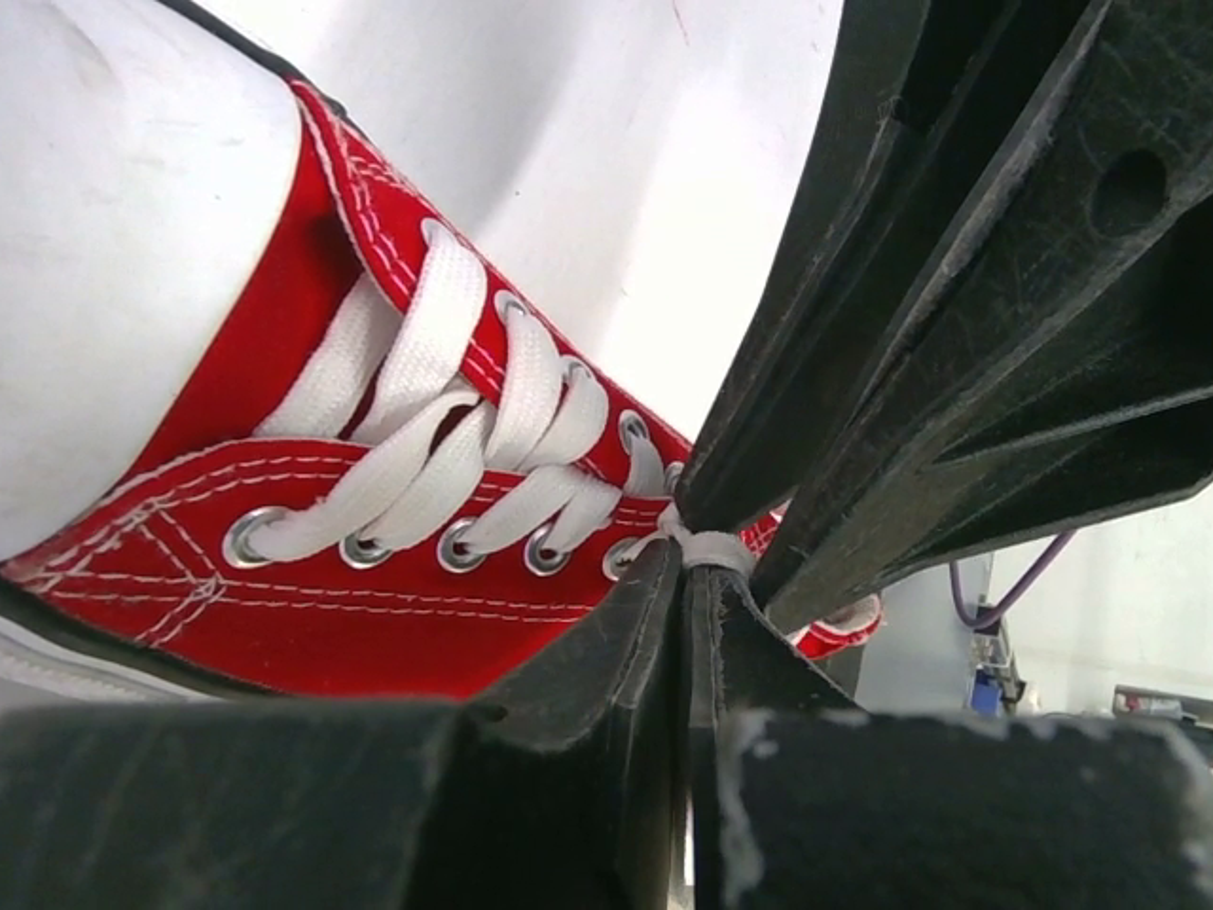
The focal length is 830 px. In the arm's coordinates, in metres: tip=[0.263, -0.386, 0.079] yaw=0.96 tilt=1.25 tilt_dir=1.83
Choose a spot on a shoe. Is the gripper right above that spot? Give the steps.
Shoe: at (287, 569)
Going straight down, the gripper lands at: (695, 555)
Error right in the image ~ -0.055 m
Error up in the image ~ 0.004 m
Image right, in the arm's axes = (cos(yaw), sin(yaw)) = (cos(0.96), sin(0.96)) = (0.574, 0.819)
Image up, in the arm's axes = (-sin(yaw), cos(yaw)) = (-0.819, 0.574)
Move = error right * image right + error up * image up = -0.055 * (0.574, 0.819) + 0.004 * (-0.819, 0.574) = (-0.035, -0.043) m
New position = tip + move = (0.263, -0.386) + (-0.035, -0.043) = (0.228, -0.429) m
Length of the move = sqrt((-0.035)**2 + (-0.043)**2) = 0.055 m
Lined up (within 0.02 m)? 0.055 >= 0.02, so no
